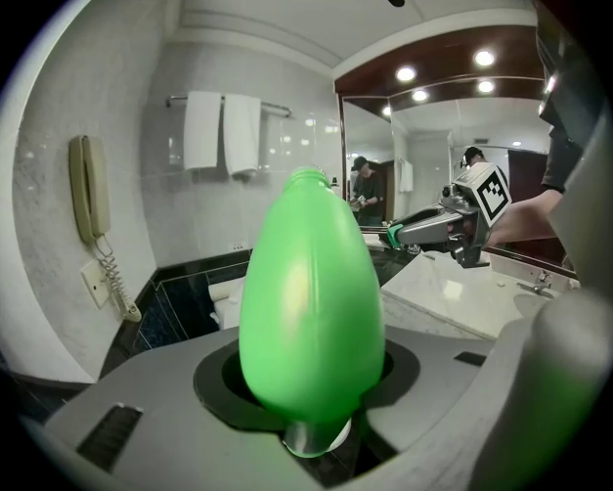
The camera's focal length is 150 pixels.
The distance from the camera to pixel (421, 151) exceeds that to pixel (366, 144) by 582 mm.
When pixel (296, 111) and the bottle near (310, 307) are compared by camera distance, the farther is pixel (296, 111).
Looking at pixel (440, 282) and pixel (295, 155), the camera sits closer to pixel (440, 282).
